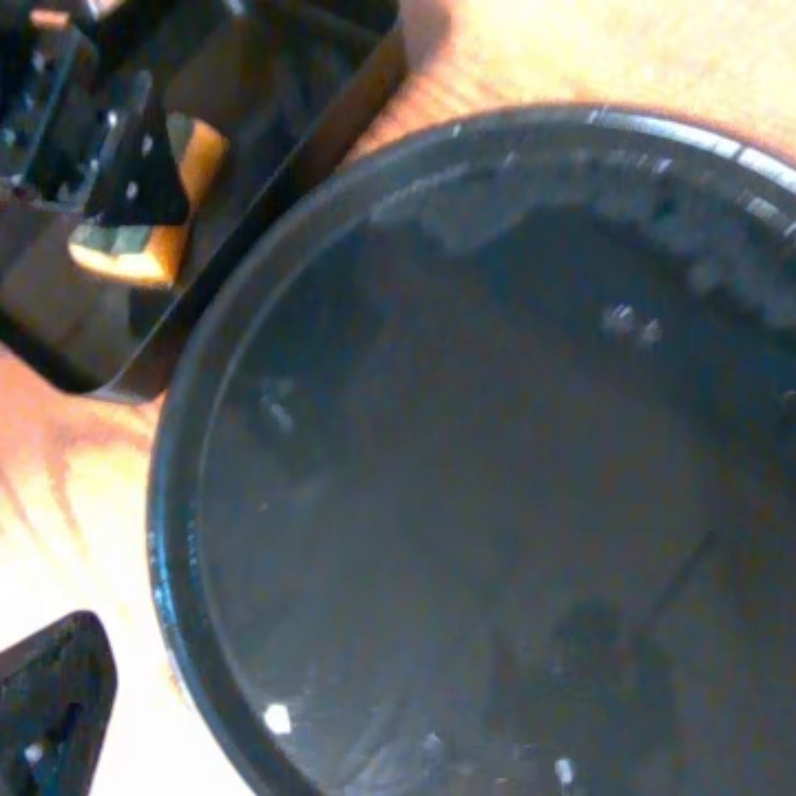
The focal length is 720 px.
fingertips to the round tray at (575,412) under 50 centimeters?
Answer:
Yes
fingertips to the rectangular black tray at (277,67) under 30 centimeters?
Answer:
No
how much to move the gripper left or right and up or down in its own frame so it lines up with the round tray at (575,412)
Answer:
Right: 5.9 centimeters, down: 7.4 centimeters
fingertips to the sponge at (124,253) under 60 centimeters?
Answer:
Yes
